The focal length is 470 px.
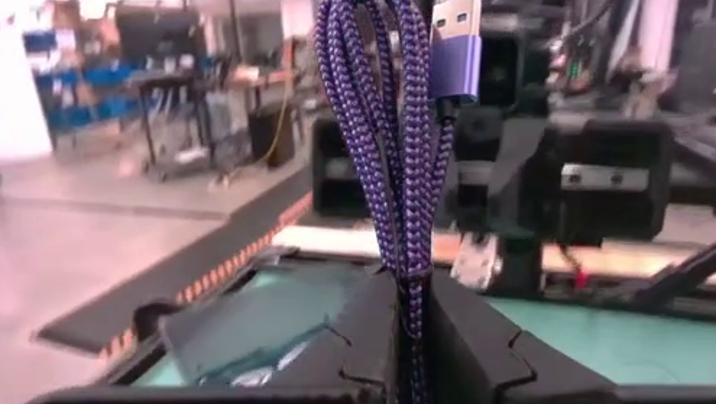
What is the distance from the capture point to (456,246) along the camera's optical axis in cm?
68.5

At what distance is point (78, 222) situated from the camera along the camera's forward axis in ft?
11.448

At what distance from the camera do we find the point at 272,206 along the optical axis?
3.482 metres

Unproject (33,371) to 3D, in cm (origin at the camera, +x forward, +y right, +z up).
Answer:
(188.7, -130.3, -68.1)

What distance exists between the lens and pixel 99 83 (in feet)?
16.742

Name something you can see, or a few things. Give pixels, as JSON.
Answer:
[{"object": "folded cable", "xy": [388, 131]}]

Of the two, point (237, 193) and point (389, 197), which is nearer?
point (389, 197)

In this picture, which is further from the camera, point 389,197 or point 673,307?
point 673,307

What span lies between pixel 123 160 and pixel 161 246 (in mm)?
2507

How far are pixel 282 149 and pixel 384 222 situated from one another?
4.452 meters

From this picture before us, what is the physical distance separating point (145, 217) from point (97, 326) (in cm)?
147.0

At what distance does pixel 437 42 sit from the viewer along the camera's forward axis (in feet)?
0.381

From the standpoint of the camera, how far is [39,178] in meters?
4.576

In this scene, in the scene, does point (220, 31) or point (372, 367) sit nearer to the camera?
point (372, 367)

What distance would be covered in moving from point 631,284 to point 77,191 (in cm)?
454.7

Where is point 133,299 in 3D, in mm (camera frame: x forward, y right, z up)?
(2338, -1113, -483)

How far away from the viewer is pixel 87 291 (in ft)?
8.151

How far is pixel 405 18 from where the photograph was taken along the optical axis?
0.339ft
